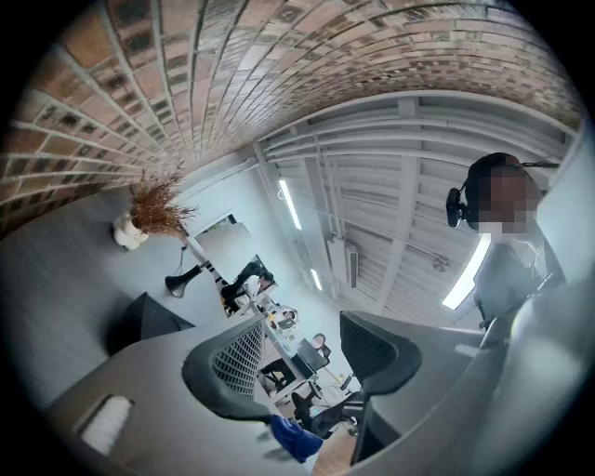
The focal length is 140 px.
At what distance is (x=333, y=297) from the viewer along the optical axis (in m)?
4.566

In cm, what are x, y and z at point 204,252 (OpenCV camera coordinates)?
(-31.0, 4.3, 40.3)

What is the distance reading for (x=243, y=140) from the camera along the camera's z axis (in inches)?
69.29

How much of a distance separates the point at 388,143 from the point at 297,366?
7.944 feet

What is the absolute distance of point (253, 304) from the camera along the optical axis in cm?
172.7

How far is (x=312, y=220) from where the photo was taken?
3230mm

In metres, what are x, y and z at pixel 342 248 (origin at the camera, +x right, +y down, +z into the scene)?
(0.869, 0.200, 2.837)

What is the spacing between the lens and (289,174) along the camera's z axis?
10.279 feet

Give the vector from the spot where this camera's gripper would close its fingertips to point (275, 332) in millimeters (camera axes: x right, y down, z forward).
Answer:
(-306, 1063, 1373)

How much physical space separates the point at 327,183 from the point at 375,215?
3.193 ft

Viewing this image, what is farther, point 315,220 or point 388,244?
point 315,220

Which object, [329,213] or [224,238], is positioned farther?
[329,213]

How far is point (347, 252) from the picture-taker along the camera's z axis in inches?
110.41

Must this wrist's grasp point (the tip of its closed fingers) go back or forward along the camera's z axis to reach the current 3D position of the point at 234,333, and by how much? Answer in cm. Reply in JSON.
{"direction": "back", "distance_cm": 4.0}

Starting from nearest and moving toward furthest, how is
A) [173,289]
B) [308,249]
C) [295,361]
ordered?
[173,289] → [295,361] → [308,249]

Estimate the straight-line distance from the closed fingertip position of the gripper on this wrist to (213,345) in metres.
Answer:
0.076

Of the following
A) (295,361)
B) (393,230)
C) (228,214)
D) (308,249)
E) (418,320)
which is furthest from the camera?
(308,249)

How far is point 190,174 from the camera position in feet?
8.248

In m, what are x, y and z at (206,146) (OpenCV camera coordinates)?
(-0.890, -0.882, 1.042)

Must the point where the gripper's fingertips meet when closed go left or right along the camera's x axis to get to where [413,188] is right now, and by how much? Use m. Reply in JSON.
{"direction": "right", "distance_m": 1.249}

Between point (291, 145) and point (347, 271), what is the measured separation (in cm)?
286.6

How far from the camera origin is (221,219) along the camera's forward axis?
3302 millimetres

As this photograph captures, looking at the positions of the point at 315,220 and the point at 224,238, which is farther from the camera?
the point at 315,220

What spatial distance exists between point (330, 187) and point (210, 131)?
1.862 metres

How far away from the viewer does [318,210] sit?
2.756 metres

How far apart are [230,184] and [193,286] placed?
3.234m

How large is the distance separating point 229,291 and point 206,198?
7.340 ft
